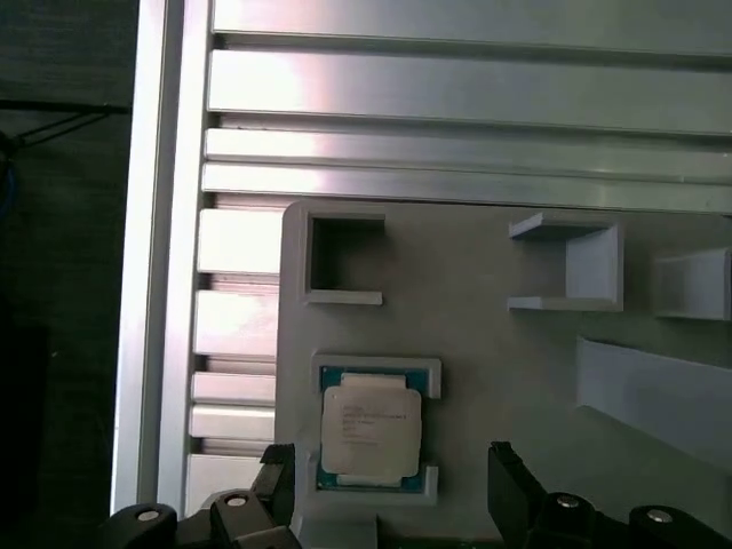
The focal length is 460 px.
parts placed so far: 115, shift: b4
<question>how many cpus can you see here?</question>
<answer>there is one cpu.</answer>
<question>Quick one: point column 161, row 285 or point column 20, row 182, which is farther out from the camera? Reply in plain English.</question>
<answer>Looks like point column 20, row 182.</answer>
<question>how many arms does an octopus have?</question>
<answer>an octopus has eight arms.</answer>
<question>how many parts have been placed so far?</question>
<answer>115 parts</answer>
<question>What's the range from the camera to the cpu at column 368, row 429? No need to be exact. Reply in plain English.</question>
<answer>20 centimetres, roughly.</answer>
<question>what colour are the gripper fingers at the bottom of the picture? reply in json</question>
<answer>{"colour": "black"}</answer>
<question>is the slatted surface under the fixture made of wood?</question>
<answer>no, the slatted surface looks like shiny metal rather than wood.</answer>
